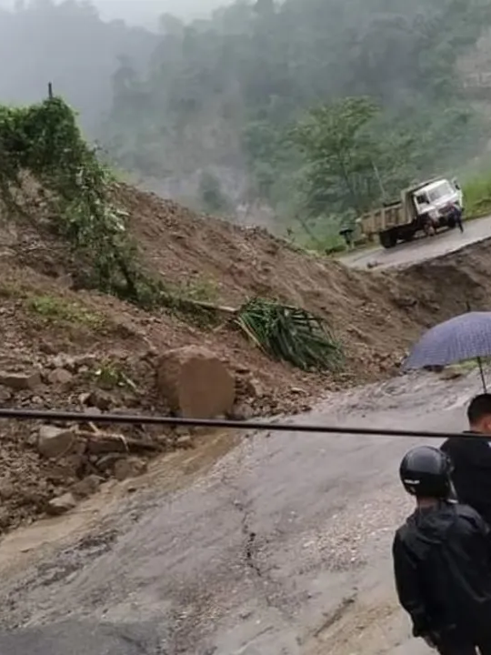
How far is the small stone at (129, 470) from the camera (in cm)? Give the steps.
Edges: (112, 472), (146, 462)
Physical size: about 31.0 cm
Size in the image = sqrt((146 - 112)^2 + (472 - 462)^2) = 35 px
Focal length: about 1010 px
Distance from the camera = focal length * physical size / size in the image = 1010 * 31.0 / 35 = 894.6 cm
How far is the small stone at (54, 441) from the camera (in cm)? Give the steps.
Edges: (36, 441), (76, 440)
Physical size: about 34.6 cm
Size in the image = sqrt((76 - 36)^2 + (441 - 440)^2) = 40 px
Distance from the camera = focal length * physical size / size in the image = 1010 * 34.6 / 40 = 873.6 cm
